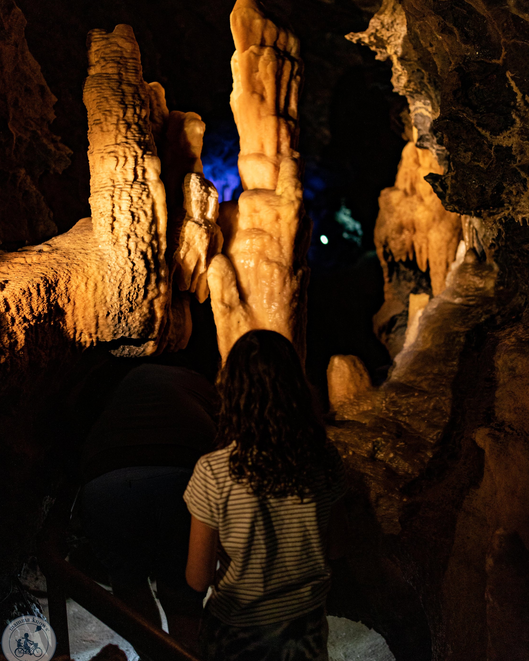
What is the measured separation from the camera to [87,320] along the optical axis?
255 cm

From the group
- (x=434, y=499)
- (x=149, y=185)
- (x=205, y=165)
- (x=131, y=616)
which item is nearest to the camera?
(x=131, y=616)

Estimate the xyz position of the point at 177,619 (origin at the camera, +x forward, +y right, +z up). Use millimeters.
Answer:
(1710, -309, -1031)

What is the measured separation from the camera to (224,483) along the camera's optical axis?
123cm

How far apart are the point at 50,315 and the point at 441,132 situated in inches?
98.5

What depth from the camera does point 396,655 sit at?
256 centimetres

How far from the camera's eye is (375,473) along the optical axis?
2789 millimetres

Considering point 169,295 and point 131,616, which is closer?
point 131,616

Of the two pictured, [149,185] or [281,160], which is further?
[281,160]

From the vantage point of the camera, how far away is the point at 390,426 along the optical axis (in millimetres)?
3099

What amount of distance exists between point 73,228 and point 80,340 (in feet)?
2.41

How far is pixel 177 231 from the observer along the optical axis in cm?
315

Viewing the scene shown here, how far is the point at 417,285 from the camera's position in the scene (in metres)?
6.21

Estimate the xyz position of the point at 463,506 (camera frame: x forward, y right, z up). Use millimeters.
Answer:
(2038, 862, -762)

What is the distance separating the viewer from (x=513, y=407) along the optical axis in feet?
6.15

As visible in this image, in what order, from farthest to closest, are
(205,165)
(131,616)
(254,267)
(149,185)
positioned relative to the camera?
(205,165), (254,267), (149,185), (131,616)

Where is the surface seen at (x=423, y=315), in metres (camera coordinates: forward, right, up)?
(4.15, 1.41, 0.14)

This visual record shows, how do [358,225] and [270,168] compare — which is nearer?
[270,168]

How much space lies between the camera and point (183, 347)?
3.42 m

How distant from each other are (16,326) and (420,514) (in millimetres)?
2069

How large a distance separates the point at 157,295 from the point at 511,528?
2097mm

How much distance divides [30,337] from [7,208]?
132 cm

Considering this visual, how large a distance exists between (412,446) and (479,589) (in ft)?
3.82
